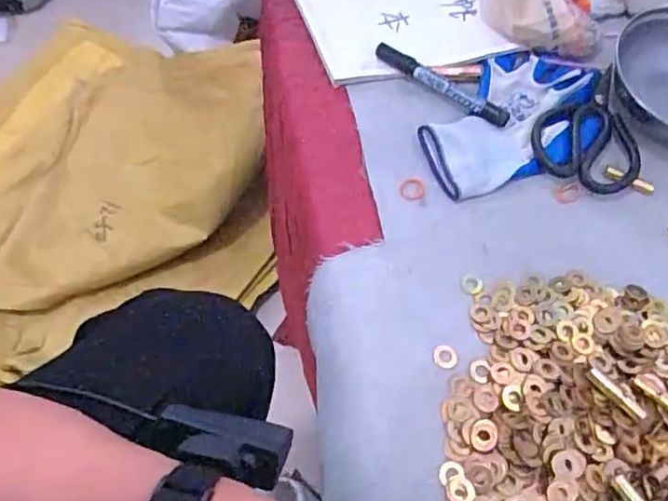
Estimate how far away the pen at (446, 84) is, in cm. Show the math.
Edge pixels: (375, 50), (507, 124)
True size across the view ≈ 13.4 cm
Apparent size = √((507 − 375)² + (124 − 50)²) = 151 px
Focal length ≈ 590 px
Distance = focal length × true size / apparent size = 590 × 13.4 / 151 = 52.4 cm
